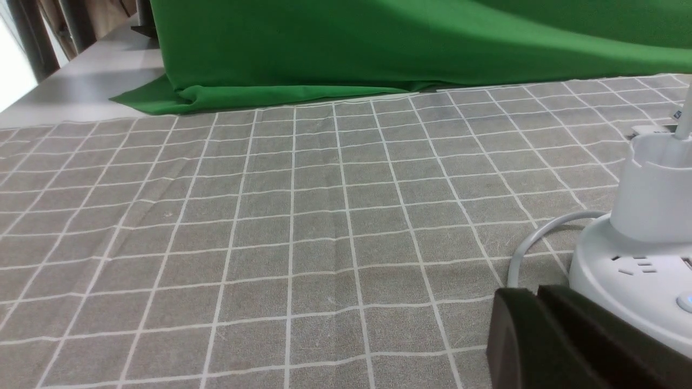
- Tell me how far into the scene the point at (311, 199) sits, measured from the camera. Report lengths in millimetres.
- 475 mm
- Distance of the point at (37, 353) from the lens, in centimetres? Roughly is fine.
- 34 cm
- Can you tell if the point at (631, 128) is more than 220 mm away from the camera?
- yep
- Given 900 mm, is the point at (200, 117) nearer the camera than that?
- yep
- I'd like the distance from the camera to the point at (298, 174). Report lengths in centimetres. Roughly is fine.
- 52 cm
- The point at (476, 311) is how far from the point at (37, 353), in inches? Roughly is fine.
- 12 in
